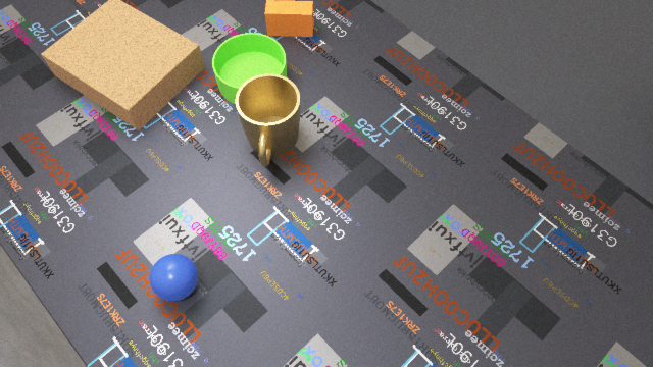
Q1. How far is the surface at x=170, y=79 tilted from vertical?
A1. approximately 1 deg

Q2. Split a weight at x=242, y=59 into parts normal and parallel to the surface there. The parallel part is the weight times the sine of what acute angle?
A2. approximately 1 deg

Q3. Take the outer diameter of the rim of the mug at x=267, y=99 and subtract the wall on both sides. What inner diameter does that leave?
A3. approximately 3in

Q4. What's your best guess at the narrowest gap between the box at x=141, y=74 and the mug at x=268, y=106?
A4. approximately 5in

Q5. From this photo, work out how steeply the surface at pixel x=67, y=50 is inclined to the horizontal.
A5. approximately 0 deg

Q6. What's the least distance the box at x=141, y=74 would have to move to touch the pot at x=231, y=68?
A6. approximately 1in

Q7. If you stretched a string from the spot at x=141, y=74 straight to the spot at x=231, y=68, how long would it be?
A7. approximately 5in

